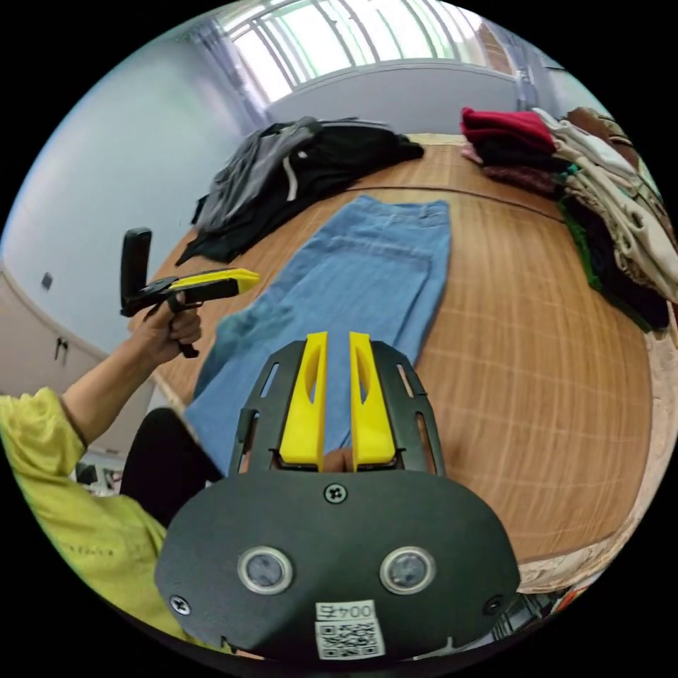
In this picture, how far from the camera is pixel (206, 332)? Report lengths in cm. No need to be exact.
approx. 37 cm

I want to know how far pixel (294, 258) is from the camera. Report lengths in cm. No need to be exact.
approx. 33 cm

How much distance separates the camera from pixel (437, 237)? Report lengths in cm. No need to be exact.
approx. 26 cm

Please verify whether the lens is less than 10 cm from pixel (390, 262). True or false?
false

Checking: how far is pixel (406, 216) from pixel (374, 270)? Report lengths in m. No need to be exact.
approx. 0.14 m

